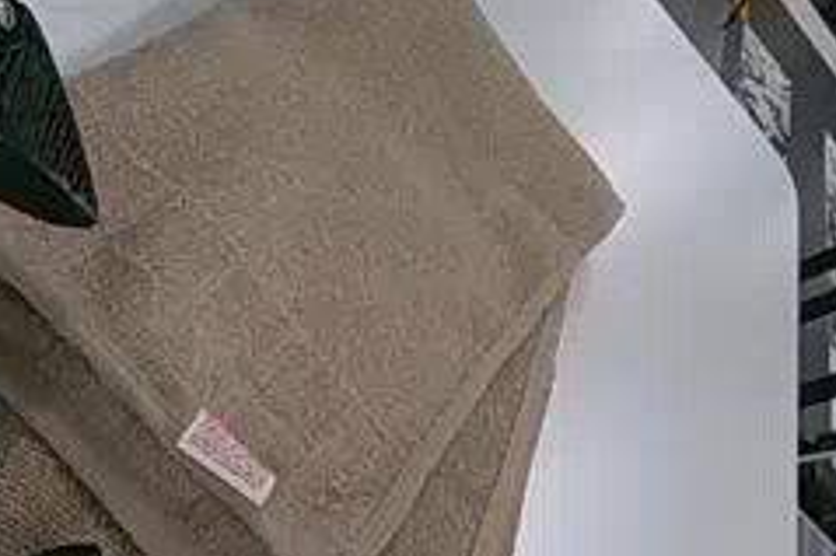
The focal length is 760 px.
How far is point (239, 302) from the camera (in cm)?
23.7
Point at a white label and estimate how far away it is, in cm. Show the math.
Location: (208, 442)
Opposite edges: (191, 429), (270, 486)
Size in the image = √((270 − 191)² + (486 − 429)²) = 97 px
Physical size ≈ 2.7 cm
Depth = focal length × physical size / size in the image = 760 × 2.7 / 97 = 21.2 cm
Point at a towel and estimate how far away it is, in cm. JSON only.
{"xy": [246, 340], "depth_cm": 23.3}
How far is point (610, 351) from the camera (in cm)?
38.8
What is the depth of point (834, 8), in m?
4.80
